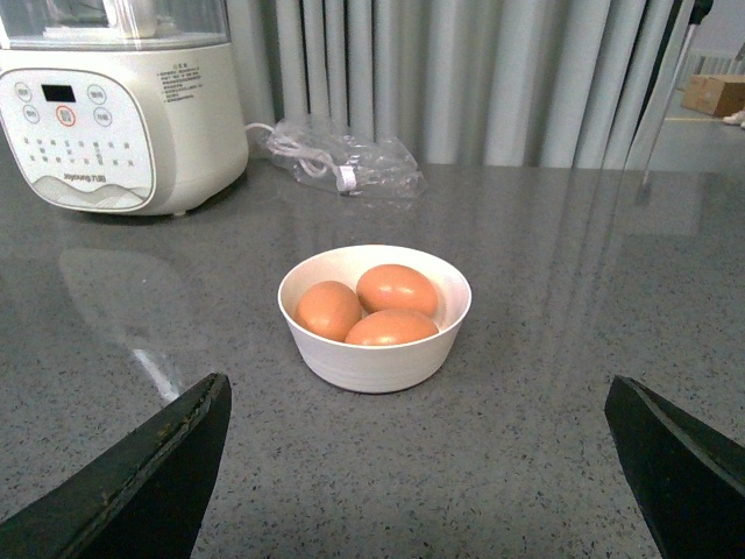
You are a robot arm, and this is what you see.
Q: Tell me the sideways offset of the bowl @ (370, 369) relative to the end effector. Give it in metres.
A: Left by 0.010 meters.
Q: Is the egg @ (391, 326) less than 0.33 meters away from the gripper tips or not? (yes/no)
A: Yes.
Q: Tell me how much farther the gripper must advance to line up with the bowl. Give it in metres.
A: Approx. 0.116 meters.
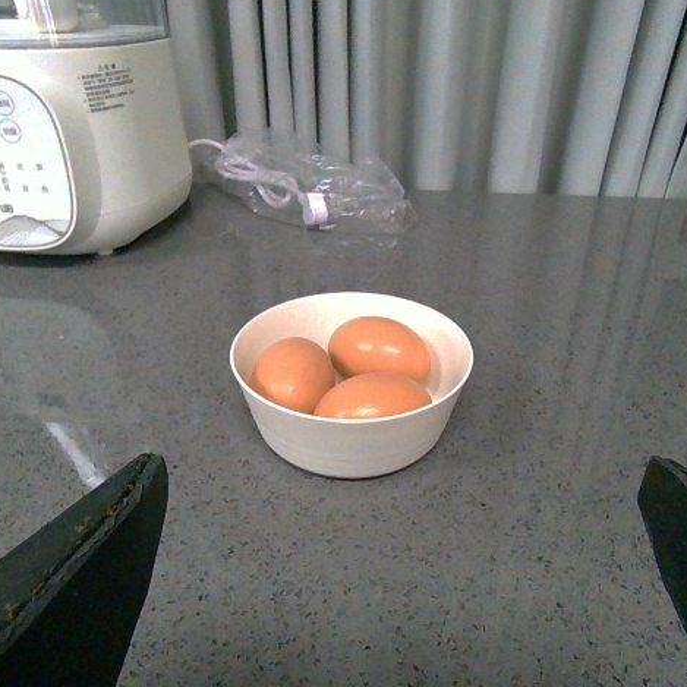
Q: Tell me the sideways offset of the bowl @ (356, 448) relative to the end effector. Give it in metres.
A: Left by 0.004 meters.
Q: Is the egg @ (372, 394) less than 0.2 meters away from the gripper tips or not? (yes/no)
A: Yes.
Q: Tell me how much farther the gripper must advance to line up with the bowl. Give it in metres.
A: Approx. 0.116 meters.
